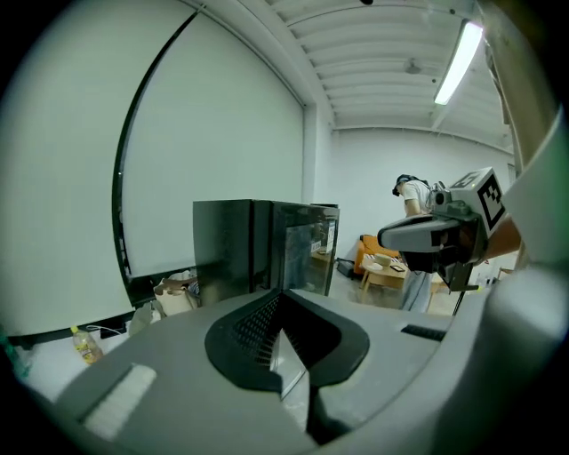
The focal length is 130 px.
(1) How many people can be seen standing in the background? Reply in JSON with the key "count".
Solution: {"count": 1}
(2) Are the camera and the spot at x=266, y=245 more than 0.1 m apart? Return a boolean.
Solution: true
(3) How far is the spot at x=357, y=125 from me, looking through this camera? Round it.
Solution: about 2.0 m
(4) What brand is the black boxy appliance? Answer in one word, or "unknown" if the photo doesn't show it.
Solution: unknown
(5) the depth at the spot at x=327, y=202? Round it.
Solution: about 2.3 m
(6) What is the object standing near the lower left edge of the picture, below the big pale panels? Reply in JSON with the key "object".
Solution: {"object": "bottle"}
